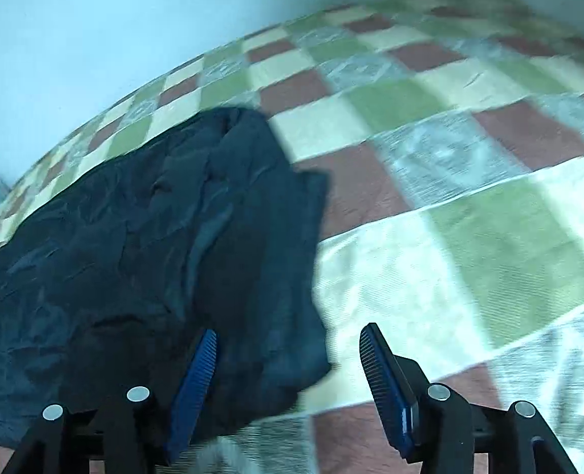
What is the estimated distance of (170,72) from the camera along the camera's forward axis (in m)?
0.650

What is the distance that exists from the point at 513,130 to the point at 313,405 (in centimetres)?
28.2

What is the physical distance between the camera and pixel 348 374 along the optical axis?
14.7 cm

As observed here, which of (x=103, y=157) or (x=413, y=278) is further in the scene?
(x=103, y=157)

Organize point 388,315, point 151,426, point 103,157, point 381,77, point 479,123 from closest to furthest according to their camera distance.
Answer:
point 151,426 < point 388,315 < point 479,123 < point 381,77 < point 103,157

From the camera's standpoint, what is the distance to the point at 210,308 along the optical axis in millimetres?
184

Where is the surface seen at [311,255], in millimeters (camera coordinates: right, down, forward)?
(12, 12, 198)

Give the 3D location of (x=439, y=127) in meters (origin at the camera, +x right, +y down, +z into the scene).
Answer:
(0.138, -0.103, 0.255)

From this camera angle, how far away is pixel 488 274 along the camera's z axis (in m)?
0.153

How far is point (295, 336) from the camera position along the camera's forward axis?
0.535ft

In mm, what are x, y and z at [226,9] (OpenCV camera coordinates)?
(-145, -523, 563)

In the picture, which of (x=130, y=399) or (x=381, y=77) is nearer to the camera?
(x=130, y=399)

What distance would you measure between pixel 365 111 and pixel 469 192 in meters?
0.146

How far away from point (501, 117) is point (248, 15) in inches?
23.65

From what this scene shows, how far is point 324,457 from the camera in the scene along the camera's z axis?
123 millimetres

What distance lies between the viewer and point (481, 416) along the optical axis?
2.43 inches

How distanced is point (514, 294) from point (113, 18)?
862 millimetres

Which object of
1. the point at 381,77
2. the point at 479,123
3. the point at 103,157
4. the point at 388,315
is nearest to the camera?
the point at 388,315

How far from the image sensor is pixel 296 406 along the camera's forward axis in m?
0.143

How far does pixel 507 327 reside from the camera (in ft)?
0.435

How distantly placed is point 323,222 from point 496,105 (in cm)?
23.4

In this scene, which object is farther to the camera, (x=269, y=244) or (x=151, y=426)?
(x=269, y=244)

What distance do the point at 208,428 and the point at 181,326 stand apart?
6.5 cm
